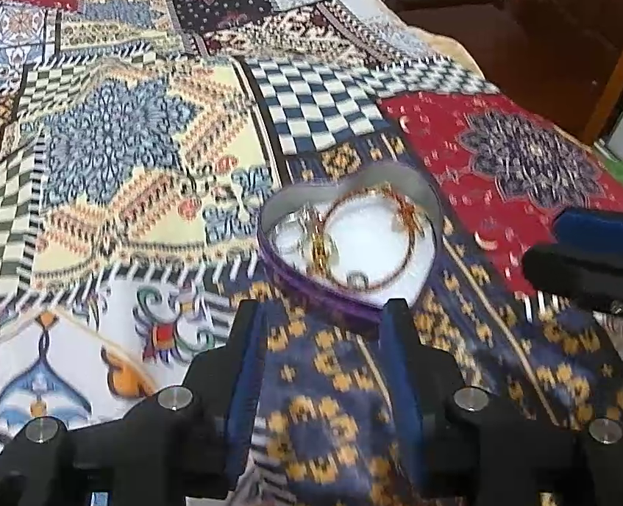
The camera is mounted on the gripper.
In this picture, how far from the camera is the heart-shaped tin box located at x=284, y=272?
About 229 mm from the camera.

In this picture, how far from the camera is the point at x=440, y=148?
About 310 mm from the camera.

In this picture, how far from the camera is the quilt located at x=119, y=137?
About 298 mm from the camera.

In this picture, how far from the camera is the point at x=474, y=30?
About 1733 mm from the camera.

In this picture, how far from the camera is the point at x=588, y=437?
About 66 mm from the camera.

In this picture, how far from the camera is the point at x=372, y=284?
About 225 mm from the camera.

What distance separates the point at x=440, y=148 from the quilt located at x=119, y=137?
Approximately 233 mm.

